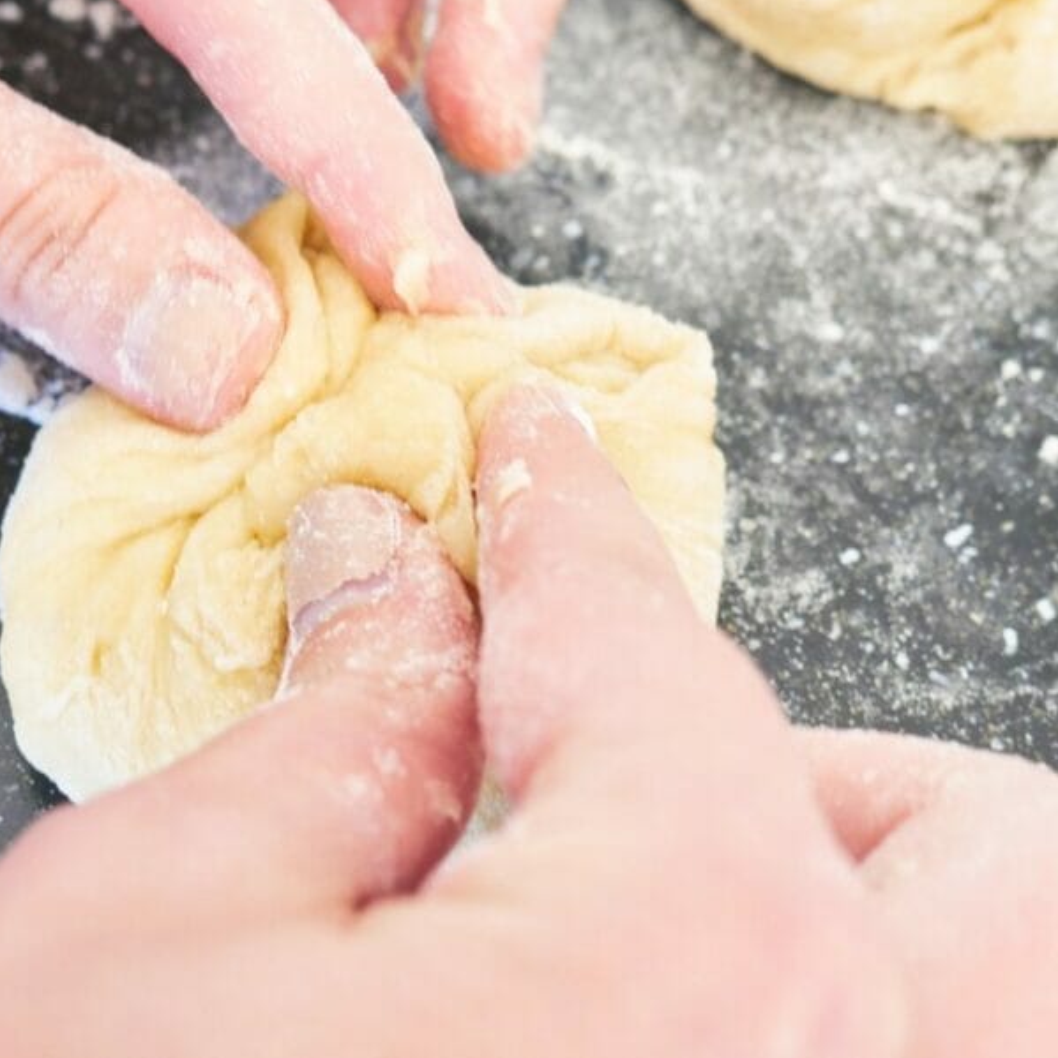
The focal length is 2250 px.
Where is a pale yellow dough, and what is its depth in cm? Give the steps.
Pixel: (218, 504)
Edge pixels: (6, 638), (689, 329)
Size in pixels = √((689 − 6)² + (638 − 329)²) = 750 px
Actual size ≈ 8.0 cm
Distance = focal length × actual size ÷ size in pixels = 2250 × 8.0 ÷ 750 = 24.0 cm
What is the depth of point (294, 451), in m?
0.24
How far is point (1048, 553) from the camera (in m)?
0.28
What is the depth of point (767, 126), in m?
0.31
